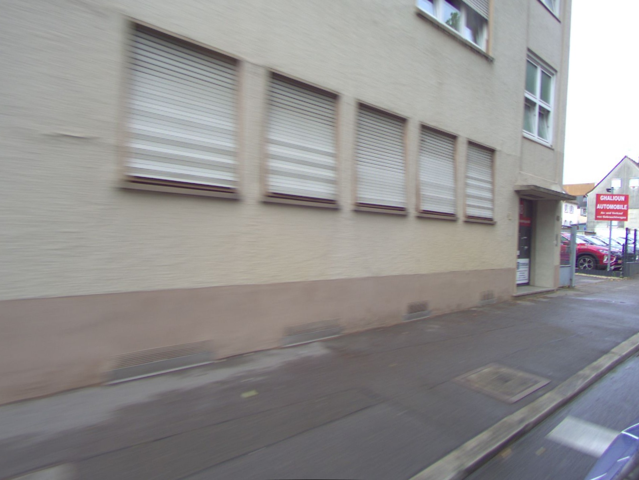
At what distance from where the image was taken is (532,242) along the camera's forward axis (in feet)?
34.3

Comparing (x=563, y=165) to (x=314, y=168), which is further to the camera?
(x=563, y=165)

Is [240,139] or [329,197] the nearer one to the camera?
[240,139]

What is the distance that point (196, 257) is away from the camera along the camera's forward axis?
13.0ft

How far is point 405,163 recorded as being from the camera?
610 cm

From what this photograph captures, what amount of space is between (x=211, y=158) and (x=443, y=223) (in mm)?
4317

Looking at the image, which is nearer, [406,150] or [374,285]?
[374,285]

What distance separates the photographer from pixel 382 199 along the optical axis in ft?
18.8

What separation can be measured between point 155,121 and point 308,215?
6.60 feet

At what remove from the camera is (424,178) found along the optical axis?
637cm

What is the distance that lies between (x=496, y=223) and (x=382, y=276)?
3546 millimetres

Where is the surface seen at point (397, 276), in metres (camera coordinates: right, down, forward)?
(1.19, 0.53, 6.06)

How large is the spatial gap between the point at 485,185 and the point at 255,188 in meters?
5.21

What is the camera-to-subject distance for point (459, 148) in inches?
278

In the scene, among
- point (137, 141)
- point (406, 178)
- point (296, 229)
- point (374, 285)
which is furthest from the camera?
point (406, 178)

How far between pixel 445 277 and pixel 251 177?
4098mm

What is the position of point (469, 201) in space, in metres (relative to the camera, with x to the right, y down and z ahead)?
(2.77, -0.69, 7.35)

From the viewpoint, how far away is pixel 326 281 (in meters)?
5.11

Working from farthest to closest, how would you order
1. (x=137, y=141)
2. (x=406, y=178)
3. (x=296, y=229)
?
(x=406, y=178) > (x=296, y=229) > (x=137, y=141)

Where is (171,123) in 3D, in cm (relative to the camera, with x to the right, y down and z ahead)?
(-142, -108, 379)

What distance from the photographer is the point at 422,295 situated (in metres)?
6.50

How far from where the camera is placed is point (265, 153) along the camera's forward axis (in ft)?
14.6

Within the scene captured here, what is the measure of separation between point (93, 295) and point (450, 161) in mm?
5835
